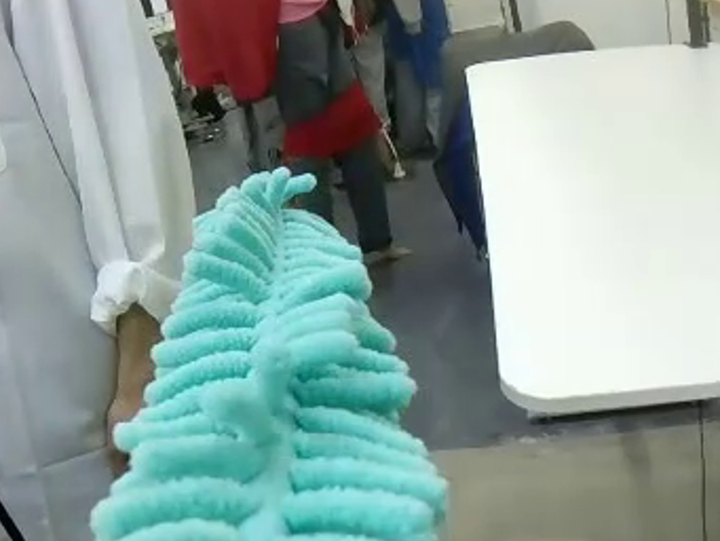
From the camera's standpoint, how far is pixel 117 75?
0.549 meters

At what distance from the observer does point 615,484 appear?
152.3cm

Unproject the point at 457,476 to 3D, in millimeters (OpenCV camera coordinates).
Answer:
(224, 451, 1644)

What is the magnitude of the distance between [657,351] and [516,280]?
0.574ft

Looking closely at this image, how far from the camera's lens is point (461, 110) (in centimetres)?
223.3

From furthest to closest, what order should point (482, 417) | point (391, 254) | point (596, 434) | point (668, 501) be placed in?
1. point (391, 254)
2. point (482, 417)
3. point (596, 434)
4. point (668, 501)

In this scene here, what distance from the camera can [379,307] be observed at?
2.395 metres

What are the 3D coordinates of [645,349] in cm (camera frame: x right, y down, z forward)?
(23.1, 5.8, 58.4)

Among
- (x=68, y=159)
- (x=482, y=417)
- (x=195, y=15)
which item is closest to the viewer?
(x=68, y=159)

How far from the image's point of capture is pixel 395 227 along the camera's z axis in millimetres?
2929

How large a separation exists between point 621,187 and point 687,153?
15.3cm

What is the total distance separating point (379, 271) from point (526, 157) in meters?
1.615

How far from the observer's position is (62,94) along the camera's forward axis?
54.6 centimetres

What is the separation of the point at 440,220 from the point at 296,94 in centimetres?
84.4

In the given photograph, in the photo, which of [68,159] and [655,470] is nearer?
[68,159]

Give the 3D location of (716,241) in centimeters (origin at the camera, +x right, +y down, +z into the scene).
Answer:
(36.4, -3.7, 71.9)

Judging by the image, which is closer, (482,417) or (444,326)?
(482,417)

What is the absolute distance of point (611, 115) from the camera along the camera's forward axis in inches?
43.80

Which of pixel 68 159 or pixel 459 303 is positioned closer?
pixel 68 159

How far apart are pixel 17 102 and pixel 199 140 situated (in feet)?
14.131

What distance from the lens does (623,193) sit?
0.856 metres

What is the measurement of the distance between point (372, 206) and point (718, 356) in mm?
2030

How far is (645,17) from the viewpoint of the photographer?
335.7 cm
